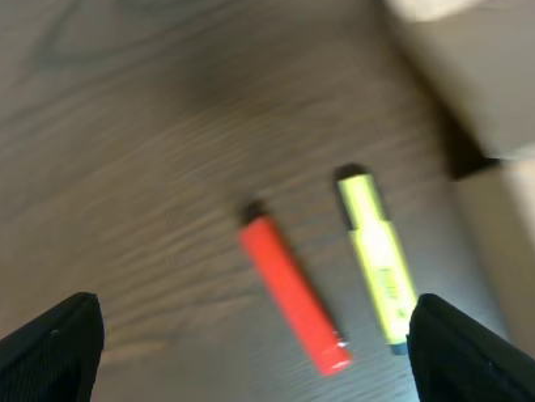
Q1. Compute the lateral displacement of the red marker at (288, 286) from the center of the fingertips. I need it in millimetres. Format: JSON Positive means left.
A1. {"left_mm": -23}

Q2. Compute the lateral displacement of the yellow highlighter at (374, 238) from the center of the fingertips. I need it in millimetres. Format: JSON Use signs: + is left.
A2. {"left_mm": -79}

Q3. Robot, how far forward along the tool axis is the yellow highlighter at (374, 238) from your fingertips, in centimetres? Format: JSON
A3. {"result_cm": 15.4}

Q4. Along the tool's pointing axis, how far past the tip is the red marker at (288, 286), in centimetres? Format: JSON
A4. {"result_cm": 13.1}

